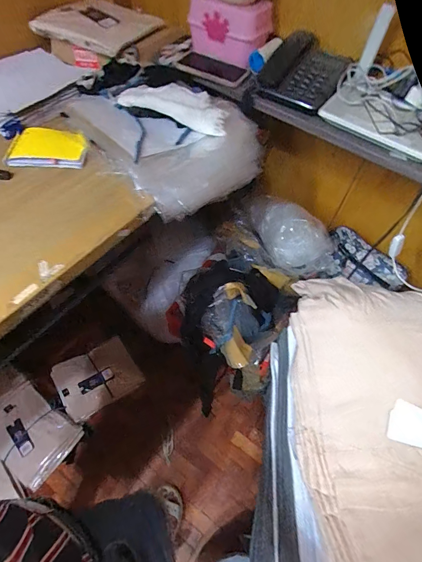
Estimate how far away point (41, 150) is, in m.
0.624
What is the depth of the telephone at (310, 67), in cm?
65.7
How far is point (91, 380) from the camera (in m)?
1.139
